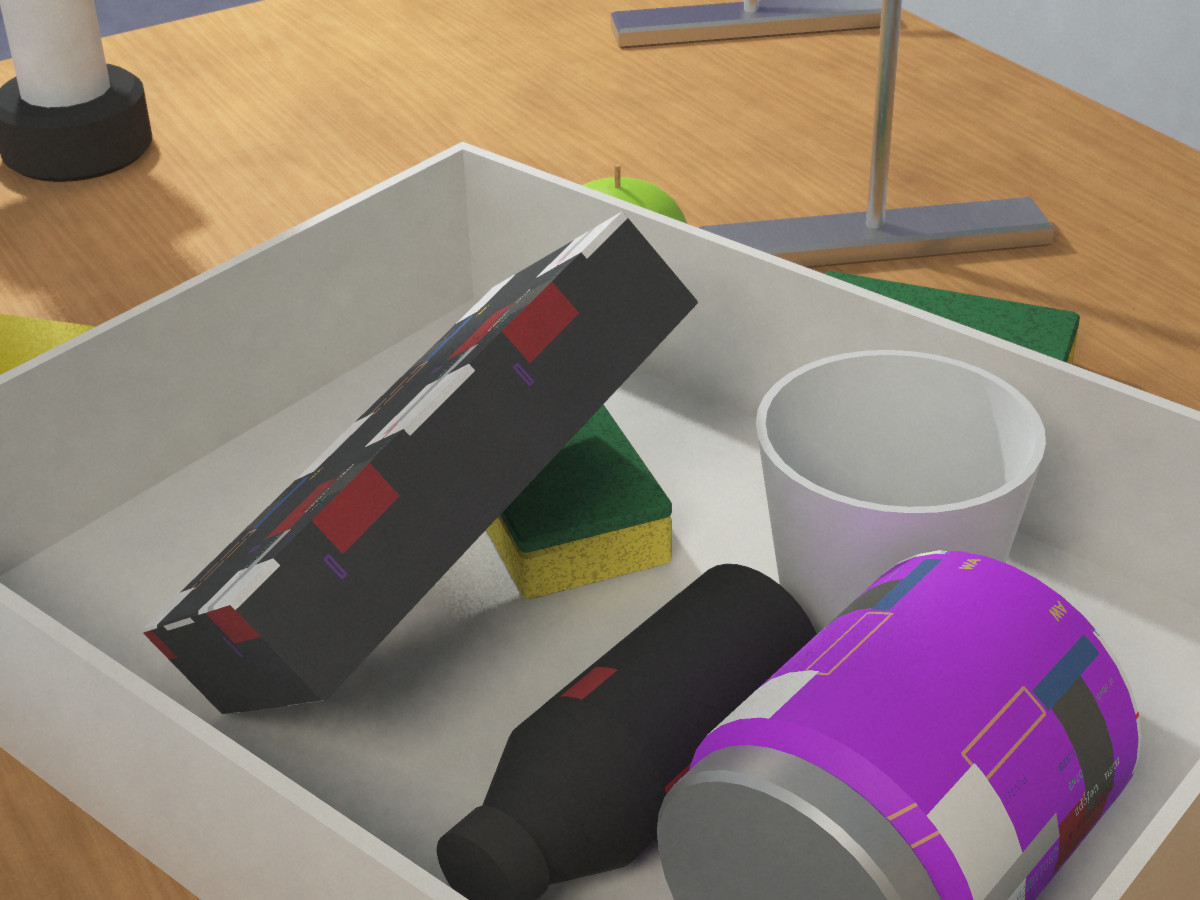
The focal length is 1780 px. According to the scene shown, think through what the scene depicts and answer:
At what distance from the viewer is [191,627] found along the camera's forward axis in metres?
0.52

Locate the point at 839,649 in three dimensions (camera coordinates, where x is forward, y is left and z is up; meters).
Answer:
(0.467, -0.063, -0.052)

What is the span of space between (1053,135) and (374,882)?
0.62m

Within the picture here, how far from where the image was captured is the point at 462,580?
0.63 metres

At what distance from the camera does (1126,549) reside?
2.015 ft

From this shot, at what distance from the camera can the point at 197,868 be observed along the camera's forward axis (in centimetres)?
50.6

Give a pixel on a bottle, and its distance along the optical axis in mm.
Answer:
(621, 739), 494 mm

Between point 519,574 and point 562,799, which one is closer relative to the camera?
point 562,799

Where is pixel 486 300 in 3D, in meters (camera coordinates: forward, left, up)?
(0.628, 0.040, 0.053)

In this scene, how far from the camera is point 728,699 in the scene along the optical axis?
1.696 feet

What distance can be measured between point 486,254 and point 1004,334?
0.22 metres

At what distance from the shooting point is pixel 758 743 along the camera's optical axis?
44.6 cm

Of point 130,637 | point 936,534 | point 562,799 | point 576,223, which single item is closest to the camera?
point 562,799

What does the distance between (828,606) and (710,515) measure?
0.11 meters

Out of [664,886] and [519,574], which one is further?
[519,574]

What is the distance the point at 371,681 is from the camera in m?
0.58

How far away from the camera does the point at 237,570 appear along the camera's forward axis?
1.708ft

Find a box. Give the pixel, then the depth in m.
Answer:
(420, 475), 0.515 m

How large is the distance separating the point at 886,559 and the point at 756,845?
116 millimetres
